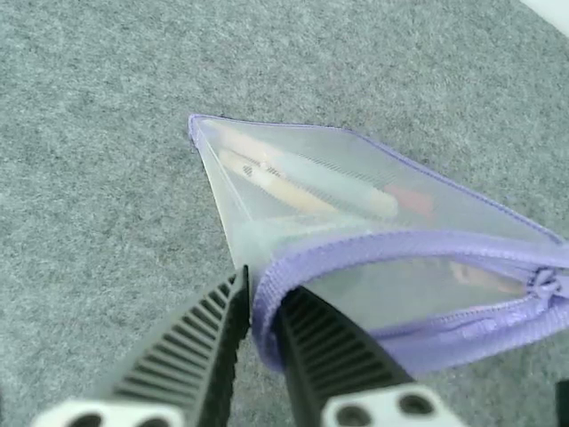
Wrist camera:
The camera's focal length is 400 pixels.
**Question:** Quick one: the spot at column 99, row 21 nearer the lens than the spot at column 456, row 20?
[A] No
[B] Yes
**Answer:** [B]

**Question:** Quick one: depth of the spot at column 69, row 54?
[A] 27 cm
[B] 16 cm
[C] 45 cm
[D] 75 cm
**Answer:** [A]

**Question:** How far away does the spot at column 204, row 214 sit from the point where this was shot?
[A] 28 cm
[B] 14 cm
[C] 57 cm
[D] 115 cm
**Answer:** [A]

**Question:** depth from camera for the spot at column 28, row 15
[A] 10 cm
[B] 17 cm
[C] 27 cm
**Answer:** [C]

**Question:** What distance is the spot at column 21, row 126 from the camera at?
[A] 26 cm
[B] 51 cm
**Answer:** [A]

